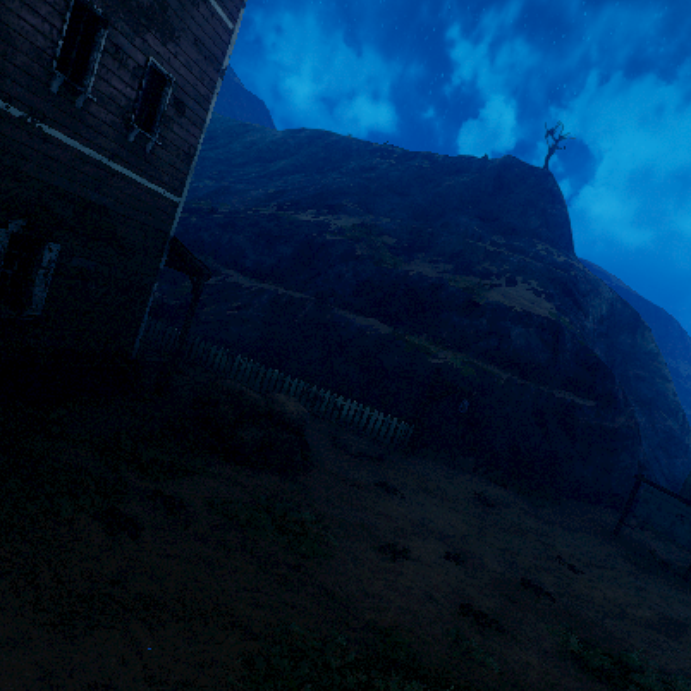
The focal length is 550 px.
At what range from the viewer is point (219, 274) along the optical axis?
29.4 metres

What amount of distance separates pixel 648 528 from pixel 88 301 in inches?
834

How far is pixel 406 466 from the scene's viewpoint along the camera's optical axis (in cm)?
1631

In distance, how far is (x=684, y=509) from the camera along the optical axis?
648 inches

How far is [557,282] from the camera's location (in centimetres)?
3490

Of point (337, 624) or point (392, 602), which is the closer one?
point (337, 624)

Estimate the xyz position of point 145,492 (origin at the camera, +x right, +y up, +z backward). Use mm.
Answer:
(-3245, -2404, -8702)

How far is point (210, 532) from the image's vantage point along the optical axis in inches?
323

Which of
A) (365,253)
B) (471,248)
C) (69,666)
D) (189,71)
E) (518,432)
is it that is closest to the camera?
(69,666)

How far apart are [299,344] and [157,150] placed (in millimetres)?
11971

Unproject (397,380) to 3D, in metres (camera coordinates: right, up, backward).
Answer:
(2.04, -1.43, -21.34)

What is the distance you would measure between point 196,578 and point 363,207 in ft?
127

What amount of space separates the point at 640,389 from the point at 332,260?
25.6 metres

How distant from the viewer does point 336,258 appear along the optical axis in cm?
3081

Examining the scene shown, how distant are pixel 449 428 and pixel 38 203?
15134mm

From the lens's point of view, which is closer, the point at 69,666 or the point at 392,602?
the point at 69,666

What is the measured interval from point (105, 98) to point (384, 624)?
398 inches

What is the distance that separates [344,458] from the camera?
15.4 metres

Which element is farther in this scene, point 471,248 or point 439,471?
point 471,248

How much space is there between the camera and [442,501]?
1465 centimetres

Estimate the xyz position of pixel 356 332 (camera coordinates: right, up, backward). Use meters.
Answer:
(0.46, 0.46, -22.93)

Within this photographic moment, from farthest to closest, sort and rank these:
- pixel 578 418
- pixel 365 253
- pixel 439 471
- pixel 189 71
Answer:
1. pixel 365 253
2. pixel 578 418
3. pixel 439 471
4. pixel 189 71

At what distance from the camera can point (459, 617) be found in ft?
27.5
